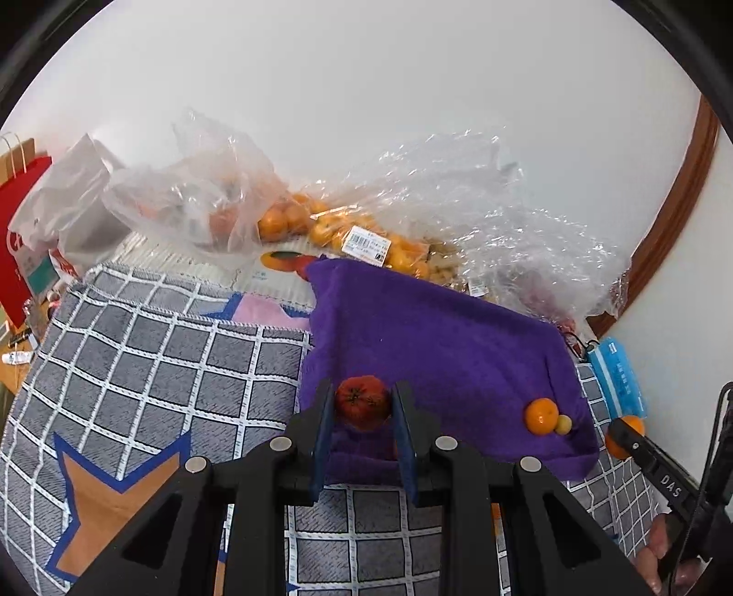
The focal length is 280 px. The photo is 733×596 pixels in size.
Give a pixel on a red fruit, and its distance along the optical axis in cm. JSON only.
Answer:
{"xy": [362, 401], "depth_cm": 10.9}

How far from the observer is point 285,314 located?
26.2 centimetres

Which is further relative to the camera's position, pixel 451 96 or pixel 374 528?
pixel 451 96

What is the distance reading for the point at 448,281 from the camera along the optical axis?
1.143 ft

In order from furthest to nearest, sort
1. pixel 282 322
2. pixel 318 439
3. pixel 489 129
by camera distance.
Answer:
1. pixel 489 129
2. pixel 282 322
3. pixel 318 439

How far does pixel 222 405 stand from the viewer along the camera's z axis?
0.18 metres

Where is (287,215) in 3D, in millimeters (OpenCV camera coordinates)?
(-97, -134, 341)

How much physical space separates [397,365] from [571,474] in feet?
0.78

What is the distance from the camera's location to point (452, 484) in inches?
2.38

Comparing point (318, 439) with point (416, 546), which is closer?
point (318, 439)

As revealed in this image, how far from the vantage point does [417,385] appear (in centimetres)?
25.1

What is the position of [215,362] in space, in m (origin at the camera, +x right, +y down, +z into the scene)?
(-0.119, 0.036, 0.205)

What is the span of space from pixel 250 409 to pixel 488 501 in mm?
179

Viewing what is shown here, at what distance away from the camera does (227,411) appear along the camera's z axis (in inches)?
7.21

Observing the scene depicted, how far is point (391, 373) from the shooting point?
251 mm

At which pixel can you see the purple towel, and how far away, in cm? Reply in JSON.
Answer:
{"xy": [434, 339], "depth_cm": 29.9}

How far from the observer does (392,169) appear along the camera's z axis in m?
0.30

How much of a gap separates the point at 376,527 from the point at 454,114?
46.7 cm

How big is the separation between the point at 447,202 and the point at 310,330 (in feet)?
0.80
